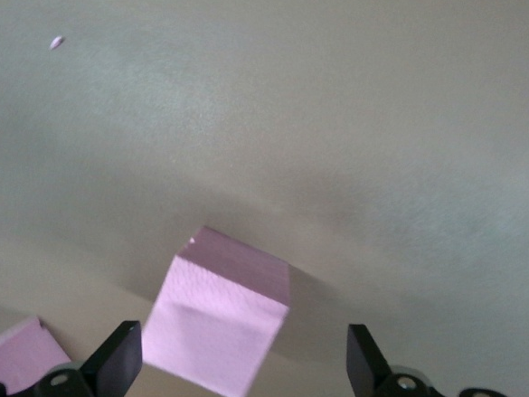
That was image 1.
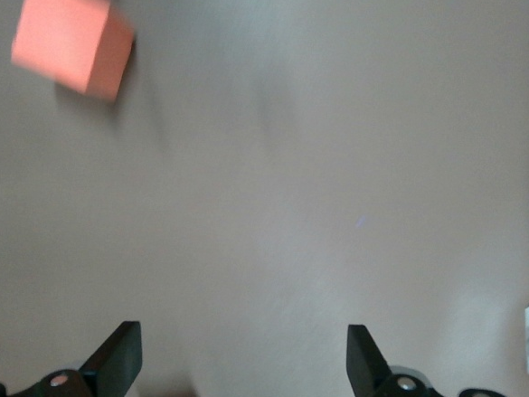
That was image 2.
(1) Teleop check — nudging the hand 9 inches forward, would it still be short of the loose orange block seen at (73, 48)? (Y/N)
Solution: N
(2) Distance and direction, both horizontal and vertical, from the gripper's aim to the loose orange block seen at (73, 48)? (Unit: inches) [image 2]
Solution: left: 5.4, up: 6.9
